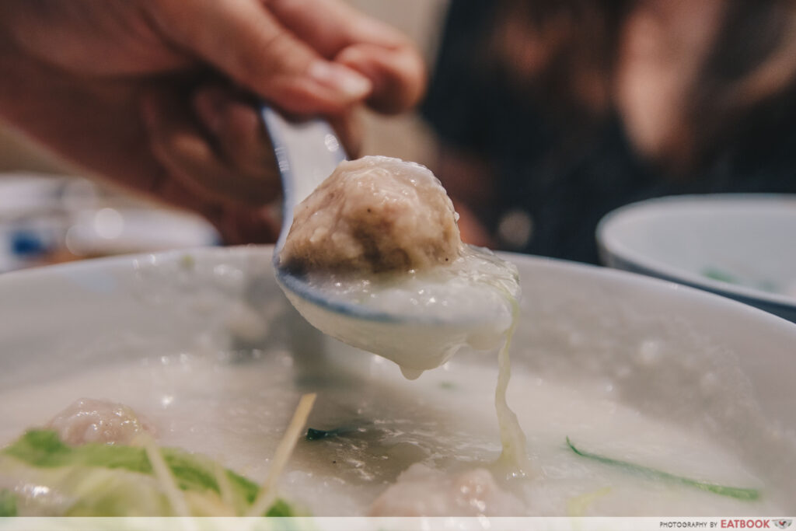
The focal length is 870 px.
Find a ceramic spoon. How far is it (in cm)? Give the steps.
Pixel: (350, 317)
Opposite edges: (262, 111), (424, 369)
Span in pixels = √((424 - 262)² + (369 - 111)²) = 305 px
Physical span ≈ 6.5 cm
Distance = focal length · physical span / span in pixels = 870 · 6.5 / 305 = 18.5 cm
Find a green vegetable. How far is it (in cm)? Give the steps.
Pixel: (670, 476)
Opposite edges: (567, 443), (758, 497)
Span in pixels = √((758 - 567)² + (497 - 443)²) = 198 px
Physical span ≈ 4.2 cm
Distance = focal length · physical span / span in pixels = 870 · 4.2 / 198 = 18.5 cm
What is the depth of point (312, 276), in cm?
18.8
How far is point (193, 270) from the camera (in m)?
0.239
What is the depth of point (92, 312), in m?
0.228
